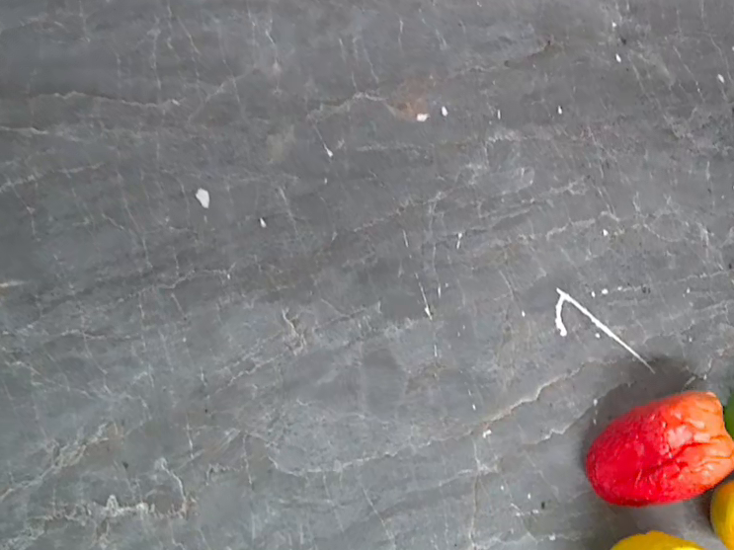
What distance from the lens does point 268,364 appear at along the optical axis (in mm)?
355

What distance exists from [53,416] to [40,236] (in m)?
0.09

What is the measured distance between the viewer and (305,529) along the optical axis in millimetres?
333

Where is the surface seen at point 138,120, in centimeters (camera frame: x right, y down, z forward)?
(-11.9, -7.8, 39.4)

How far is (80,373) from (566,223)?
0.26 metres

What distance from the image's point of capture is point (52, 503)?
13.34 inches

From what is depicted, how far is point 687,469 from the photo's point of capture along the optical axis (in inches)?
11.98

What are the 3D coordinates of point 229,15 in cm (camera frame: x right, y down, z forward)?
(-7.5, -14.2, 41.4)

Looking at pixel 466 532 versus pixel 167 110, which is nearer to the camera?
pixel 466 532

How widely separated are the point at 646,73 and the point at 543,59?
6.9 cm

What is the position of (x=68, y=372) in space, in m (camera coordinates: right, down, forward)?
(-0.139, 0.045, 0.355)

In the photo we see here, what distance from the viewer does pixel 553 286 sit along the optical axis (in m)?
0.37

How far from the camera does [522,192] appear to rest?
1.255 feet

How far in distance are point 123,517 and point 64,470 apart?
0.114ft

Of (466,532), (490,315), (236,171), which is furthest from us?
(236,171)

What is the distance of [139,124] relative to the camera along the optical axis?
0.39 meters

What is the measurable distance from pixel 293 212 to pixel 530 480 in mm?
186

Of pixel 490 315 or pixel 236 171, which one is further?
pixel 236 171

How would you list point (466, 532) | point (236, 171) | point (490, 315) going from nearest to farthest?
point (466, 532) → point (490, 315) → point (236, 171)

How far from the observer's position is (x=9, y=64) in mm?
403

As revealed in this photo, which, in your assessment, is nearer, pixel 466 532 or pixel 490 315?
pixel 466 532

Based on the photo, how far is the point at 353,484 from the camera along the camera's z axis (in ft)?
1.11

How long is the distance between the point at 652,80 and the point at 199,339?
1.013 feet
